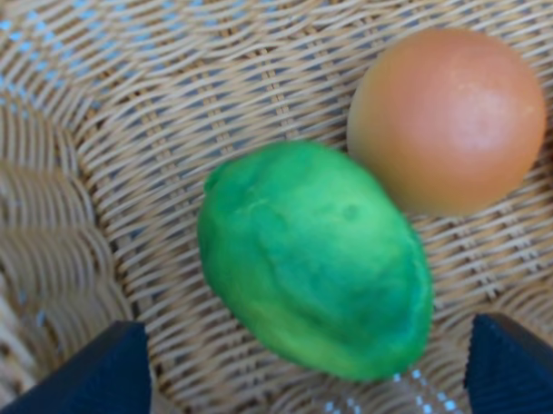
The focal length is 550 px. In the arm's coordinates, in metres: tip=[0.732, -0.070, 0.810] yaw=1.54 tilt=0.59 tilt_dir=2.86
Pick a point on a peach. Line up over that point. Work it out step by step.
Peach: pixel (447, 119)
Where the gripper would land: (295, 328)
Gap right in the image ≈ 0.050 m
Gap up in the image ≈ 0.063 m
Image right, in the arm's axes = (cos(yaw), sin(yaw)) = (cos(1.54), sin(1.54)) = (0.031, 1.000)
Image up, in the arm's axes = (-sin(yaw), cos(yaw)) = (-1.000, 0.031)
Move = gap right * image right + gap up * image up = 0.050 * (0.031, 1.000) + 0.063 * (-1.000, 0.031) = (-0.061, 0.052) m
New position = tip + move = (0.732, -0.070) + (-0.061, 0.052) = (0.671, -0.018) m
Distance to move = sqrt((-0.061)^2 + 0.052^2) = 0.080 m
Lined up to begin with (within 0.02 m)? 0.080 >= 0.02, so no
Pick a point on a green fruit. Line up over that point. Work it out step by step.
Green fruit: pixel (314, 260)
Where the gripper would land: (295, 328)
Gap right in the image ≈ 0.004 m
Gap up in the image ≈ 0.017 m
Image right, in the arm's axes = (cos(yaw), sin(yaw)) = (cos(1.54), sin(1.54)) = (0.031, 1.000)
Image up, in the arm's axes = (-sin(yaw), cos(yaw)) = (-1.000, 0.031)
Move = gap right * image right + gap up * image up = 0.004 * (0.031, 1.000) + 0.017 * (-1.000, 0.031) = (-0.017, 0.005) m
New position = tip + move = (0.732, -0.070) + (-0.017, 0.005) = (0.715, -0.065) m
Distance to move = sqrt((-0.017)^2 + 0.005^2) = 0.018 m
Lined up to begin with (within 0.02 m)? 0.018 < 0.02, so yes
